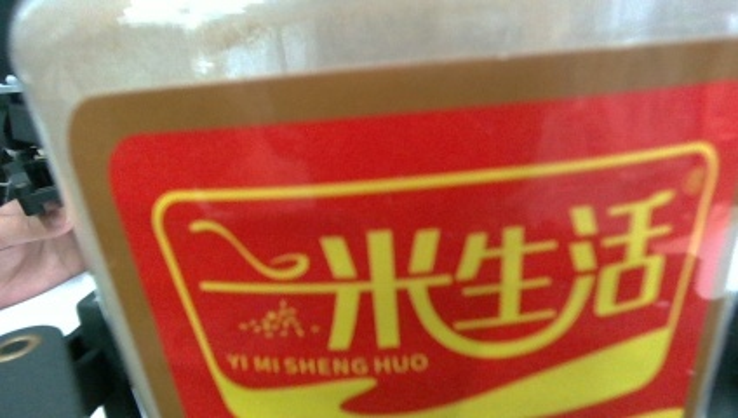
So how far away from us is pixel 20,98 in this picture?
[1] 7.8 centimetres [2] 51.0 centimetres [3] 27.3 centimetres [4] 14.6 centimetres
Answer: 3
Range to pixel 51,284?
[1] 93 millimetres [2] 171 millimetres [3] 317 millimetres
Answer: 3
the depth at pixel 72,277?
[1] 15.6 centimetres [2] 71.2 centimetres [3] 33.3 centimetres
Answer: 3
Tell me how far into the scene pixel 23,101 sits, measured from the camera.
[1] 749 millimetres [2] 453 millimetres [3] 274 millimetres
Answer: 3
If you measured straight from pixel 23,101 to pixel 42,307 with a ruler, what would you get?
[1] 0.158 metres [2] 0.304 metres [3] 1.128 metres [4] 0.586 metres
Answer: 1
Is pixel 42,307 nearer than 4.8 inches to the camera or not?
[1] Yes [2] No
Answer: 2
